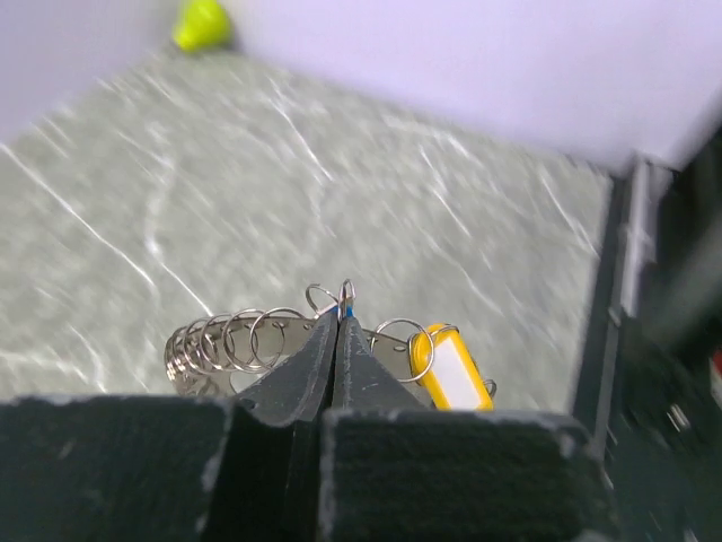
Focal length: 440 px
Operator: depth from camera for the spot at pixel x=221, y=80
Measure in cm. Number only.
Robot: 65.0
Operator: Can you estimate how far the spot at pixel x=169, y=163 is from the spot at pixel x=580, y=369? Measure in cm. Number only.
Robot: 50.8
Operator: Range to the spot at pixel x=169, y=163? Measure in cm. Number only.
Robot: 53.8
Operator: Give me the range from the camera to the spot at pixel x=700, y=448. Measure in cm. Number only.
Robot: 36.2
